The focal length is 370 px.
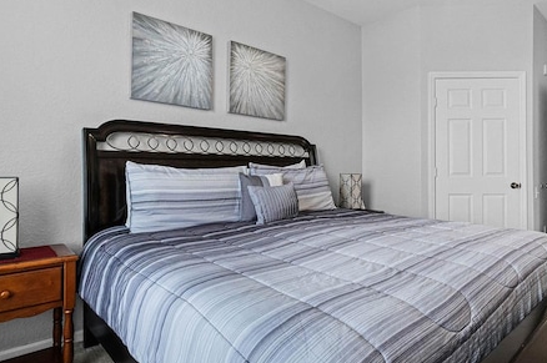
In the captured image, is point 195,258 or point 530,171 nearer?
point 195,258

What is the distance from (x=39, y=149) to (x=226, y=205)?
1.12m

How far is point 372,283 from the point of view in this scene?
1149mm

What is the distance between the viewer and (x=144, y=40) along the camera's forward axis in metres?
2.59

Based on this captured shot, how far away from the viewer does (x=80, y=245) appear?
241 centimetres

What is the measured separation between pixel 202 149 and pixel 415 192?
227cm

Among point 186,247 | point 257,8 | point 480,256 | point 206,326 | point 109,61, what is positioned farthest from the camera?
point 257,8

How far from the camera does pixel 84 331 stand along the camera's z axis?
2.38 metres

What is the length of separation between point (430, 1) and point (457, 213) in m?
2.23

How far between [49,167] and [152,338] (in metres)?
1.50

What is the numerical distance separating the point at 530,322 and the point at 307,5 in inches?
133

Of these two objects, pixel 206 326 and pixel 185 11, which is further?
pixel 185 11

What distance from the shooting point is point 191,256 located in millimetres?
1537

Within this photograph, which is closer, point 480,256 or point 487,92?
point 480,256

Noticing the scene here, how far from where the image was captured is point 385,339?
0.83 meters

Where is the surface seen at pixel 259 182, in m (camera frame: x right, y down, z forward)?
(-0.09, 0.01, 2.52)

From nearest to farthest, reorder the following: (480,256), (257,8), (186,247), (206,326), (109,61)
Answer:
(206,326)
(480,256)
(186,247)
(109,61)
(257,8)

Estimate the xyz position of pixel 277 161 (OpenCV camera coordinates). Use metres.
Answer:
(0.05, -0.18, 3.28)

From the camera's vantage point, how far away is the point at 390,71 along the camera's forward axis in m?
3.96

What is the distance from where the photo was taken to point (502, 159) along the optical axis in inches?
144

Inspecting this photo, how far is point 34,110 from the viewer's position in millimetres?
2220

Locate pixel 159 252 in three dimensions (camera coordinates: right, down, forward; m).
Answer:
(-0.48, 0.30, 1.63)

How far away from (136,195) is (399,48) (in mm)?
3155
